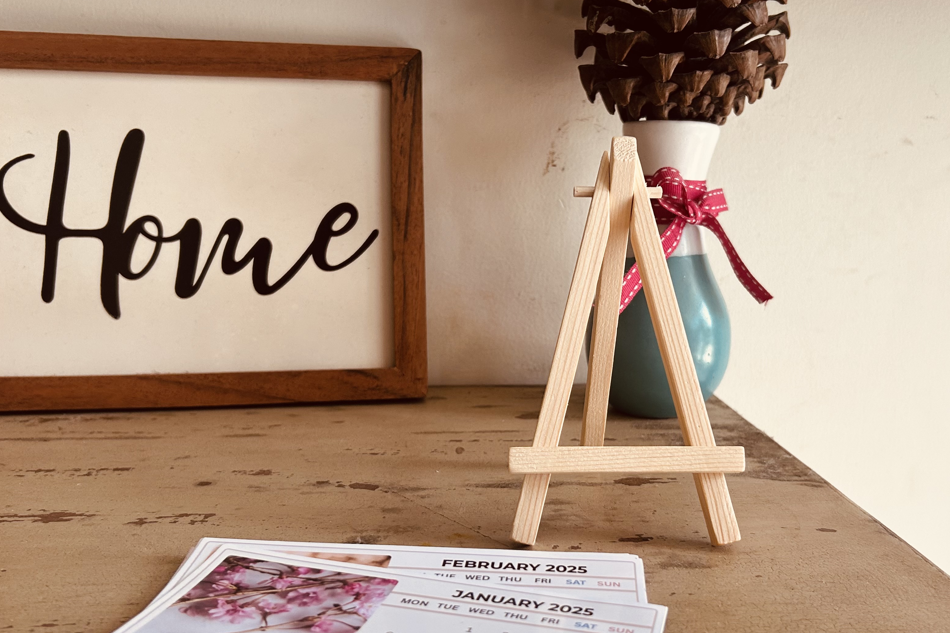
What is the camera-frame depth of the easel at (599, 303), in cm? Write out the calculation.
Opposite edges: (620, 137), (730, 542)
Real span across the line of sight ≈ 14.9 cm
Span in pixels = √((730 - 620)² + (542 - 137)²) = 420 px
Focal length ≈ 930 px
Distance = focal length × real span / span in pixels = 930 × 14.9 / 420 = 33.0 cm
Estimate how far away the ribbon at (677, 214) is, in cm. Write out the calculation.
Opposite edges: (621, 295), (772, 295)
Real span across the line of sight ≈ 7.2 cm
Span in pixels = 772 - 621 = 151 px
Distance = focal length × real span / span in pixels = 930 × 7.2 / 151 = 44.3 cm
